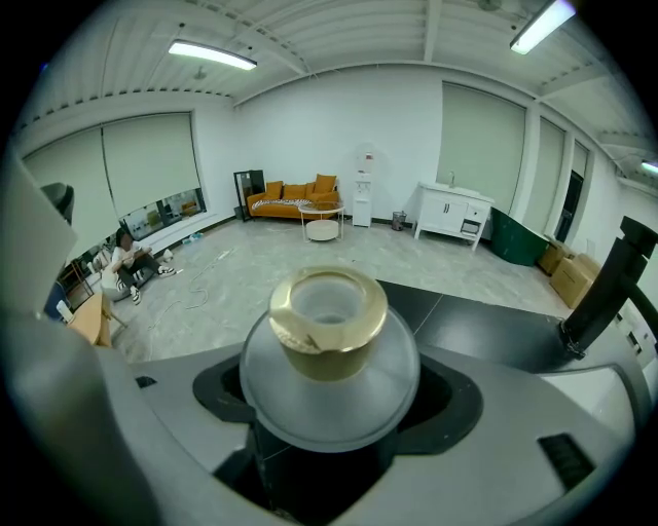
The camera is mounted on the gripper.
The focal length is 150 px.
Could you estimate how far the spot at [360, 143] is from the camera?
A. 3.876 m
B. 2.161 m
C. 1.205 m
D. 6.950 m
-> B
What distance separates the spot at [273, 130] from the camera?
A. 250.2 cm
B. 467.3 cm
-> A
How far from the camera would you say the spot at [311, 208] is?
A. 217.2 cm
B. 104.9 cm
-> A
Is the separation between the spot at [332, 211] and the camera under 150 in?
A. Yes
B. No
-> A
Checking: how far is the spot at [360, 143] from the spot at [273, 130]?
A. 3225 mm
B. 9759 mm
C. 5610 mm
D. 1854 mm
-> D
